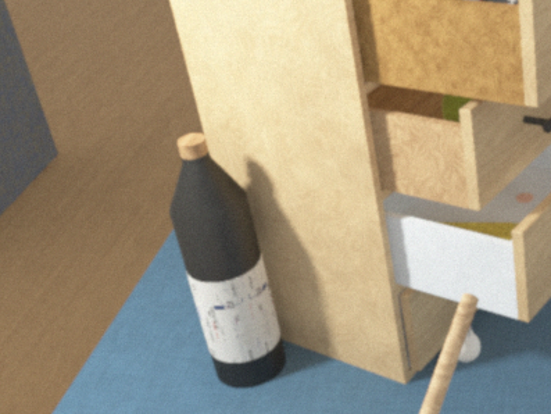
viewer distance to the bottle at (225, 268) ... 109.8cm
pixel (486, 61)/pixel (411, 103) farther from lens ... pixel (411, 103)
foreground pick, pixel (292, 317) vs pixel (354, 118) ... pixel (354, 118)
